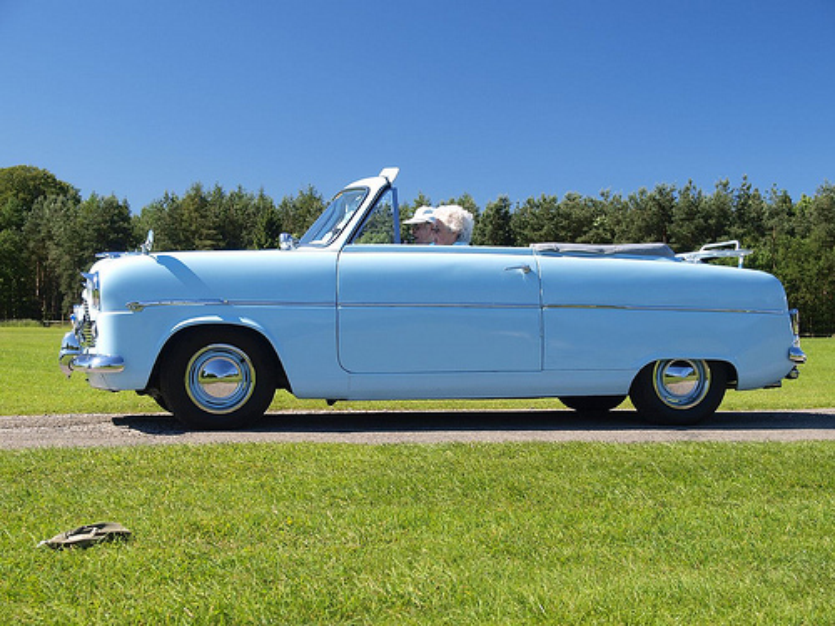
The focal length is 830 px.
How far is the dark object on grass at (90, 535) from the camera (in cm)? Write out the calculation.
Edge pixels: (37, 546), (127, 528)
True size ≈ 33.4 cm
Apparent size = √((127 − 37)² + (546 − 528)²) = 92 px
Depth = focal length × true size ÷ apparent size = 830 × 33.4 ÷ 92 = 301.3 cm
